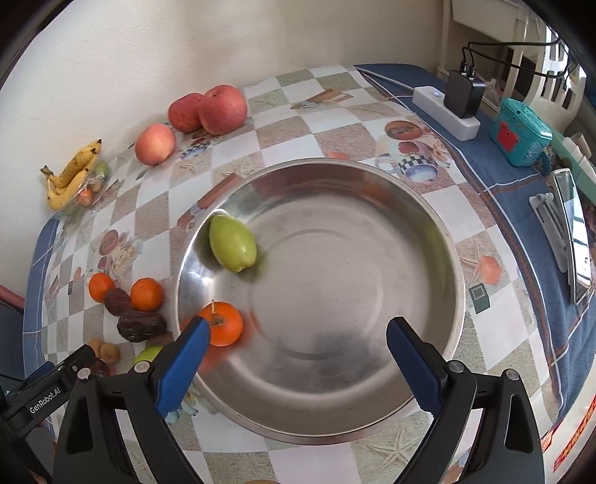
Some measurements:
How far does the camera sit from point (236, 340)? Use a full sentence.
The distance from the camera to point (236, 340) is 7.0 inches.

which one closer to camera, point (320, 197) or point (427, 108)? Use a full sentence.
Of point (320, 197) and point (427, 108), the one in front from the camera's view is point (320, 197).

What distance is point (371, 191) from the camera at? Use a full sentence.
The depth at point (371, 191) is 7.6 inches.

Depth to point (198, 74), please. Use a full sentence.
Point (198, 74) appears at a camera distance of 12.2 inches.

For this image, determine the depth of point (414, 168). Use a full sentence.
From where the picture was taken, point (414, 168) is about 8.4 inches away.

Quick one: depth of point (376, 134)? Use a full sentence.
Looking through the camera, point (376, 134) is about 9.2 inches away.

